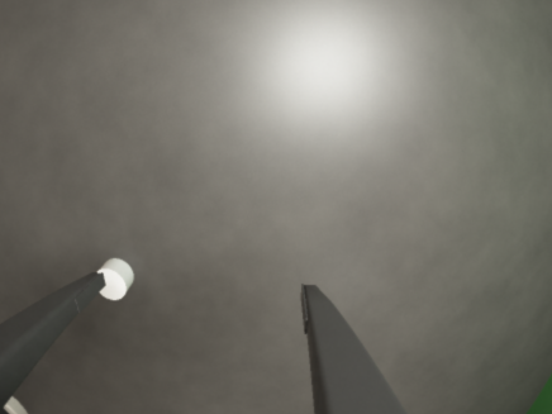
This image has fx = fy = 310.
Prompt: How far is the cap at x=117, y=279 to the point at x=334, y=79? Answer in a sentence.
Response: That's roughly 8.1 inches.

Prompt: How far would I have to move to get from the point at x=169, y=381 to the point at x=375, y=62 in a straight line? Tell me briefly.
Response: Estimated: 12.8 inches.

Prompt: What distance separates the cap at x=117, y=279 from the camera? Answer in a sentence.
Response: The depth is 7.7 inches.

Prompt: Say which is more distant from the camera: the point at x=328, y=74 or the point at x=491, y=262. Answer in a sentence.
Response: It would be the point at x=491, y=262.

